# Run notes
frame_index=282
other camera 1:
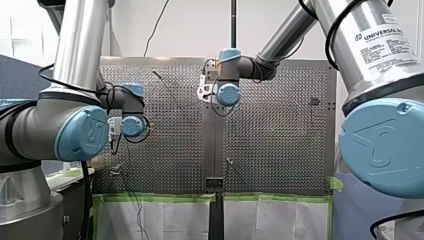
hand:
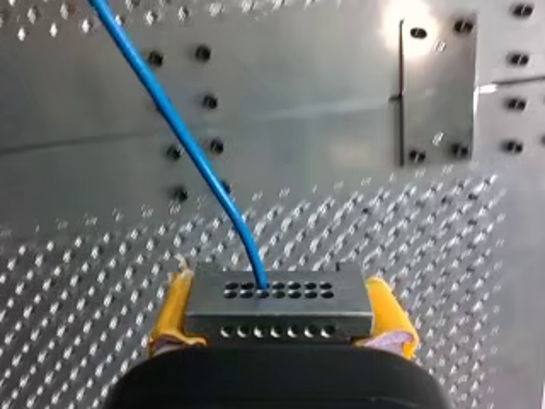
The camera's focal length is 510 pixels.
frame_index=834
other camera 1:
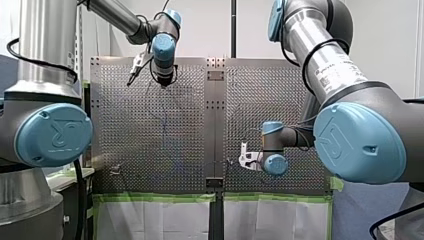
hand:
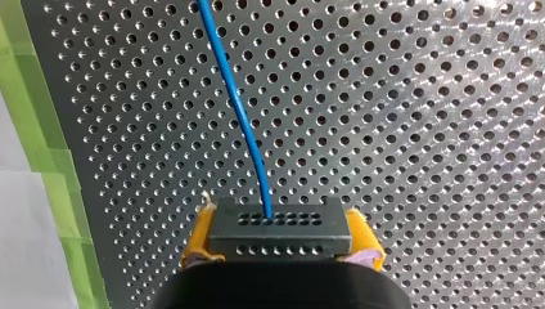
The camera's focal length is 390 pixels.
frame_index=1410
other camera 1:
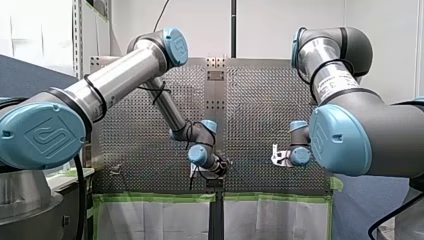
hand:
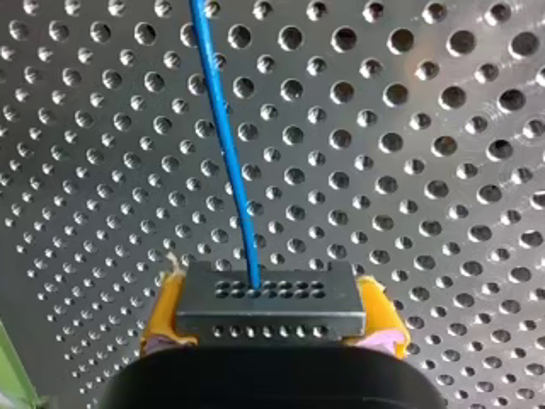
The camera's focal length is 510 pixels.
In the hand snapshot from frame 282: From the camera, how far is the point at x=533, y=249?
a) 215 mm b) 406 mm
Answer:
b
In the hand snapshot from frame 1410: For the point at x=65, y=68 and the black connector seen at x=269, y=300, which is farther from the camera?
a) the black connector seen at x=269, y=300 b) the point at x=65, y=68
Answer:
b
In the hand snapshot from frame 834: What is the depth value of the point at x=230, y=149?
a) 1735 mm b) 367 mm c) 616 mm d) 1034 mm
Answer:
b
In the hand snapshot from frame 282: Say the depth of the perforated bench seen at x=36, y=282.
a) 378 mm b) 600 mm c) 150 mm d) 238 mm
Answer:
a
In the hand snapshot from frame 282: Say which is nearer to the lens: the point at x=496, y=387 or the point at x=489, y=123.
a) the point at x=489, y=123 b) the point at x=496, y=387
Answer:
a
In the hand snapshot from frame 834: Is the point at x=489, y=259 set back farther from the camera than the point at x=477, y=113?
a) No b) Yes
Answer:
b
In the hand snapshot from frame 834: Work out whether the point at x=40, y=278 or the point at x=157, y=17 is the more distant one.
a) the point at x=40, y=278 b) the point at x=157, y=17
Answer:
a
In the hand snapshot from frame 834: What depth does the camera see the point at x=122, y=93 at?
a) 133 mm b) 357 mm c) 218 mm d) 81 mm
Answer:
b
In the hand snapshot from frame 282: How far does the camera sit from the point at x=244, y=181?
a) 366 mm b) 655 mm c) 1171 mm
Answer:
a
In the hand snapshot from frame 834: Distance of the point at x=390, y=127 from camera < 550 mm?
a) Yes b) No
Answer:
a
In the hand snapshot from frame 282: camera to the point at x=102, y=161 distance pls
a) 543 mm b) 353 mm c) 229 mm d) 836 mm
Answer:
b
